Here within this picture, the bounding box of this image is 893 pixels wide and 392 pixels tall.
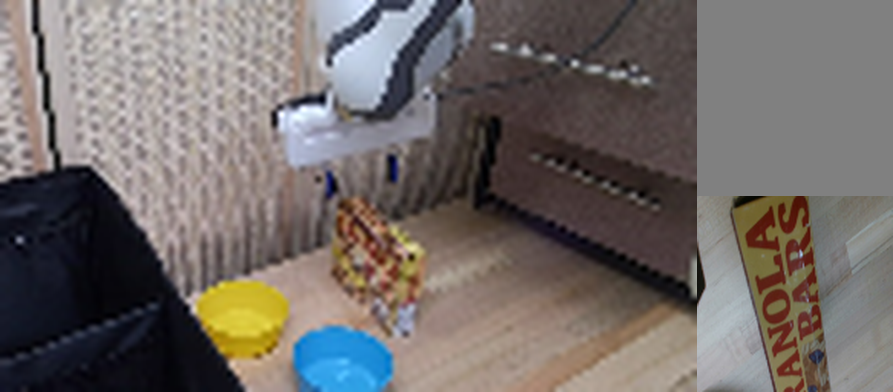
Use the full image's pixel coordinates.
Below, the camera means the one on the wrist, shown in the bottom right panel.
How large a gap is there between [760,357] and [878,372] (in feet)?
0.63

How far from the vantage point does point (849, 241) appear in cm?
22.3

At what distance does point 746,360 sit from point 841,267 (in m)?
0.15

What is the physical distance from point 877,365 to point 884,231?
0.16 m

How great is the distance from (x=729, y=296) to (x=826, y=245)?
0.379 feet

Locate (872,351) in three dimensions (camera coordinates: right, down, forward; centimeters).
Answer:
(11.7, 6.6, 29.0)

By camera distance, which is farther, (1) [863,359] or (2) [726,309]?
(1) [863,359]

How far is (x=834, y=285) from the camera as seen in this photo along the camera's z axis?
23.8cm

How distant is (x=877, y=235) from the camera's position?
0.747 ft

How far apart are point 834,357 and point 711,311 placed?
0.17 meters

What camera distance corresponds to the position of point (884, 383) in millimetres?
318

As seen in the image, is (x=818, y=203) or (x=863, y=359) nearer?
(x=818, y=203)

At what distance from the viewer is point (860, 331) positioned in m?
0.27

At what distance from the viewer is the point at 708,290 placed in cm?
19.8

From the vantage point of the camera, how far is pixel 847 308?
25.5 centimetres

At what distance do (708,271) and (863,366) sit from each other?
240mm

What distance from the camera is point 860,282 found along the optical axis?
0.25 m

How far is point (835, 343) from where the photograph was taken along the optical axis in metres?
0.27

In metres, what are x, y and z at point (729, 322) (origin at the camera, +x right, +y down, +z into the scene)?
(-0.073, 0.024, 0.213)

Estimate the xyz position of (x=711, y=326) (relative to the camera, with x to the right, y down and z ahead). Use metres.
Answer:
(-0.092, 0.027, 0.210)
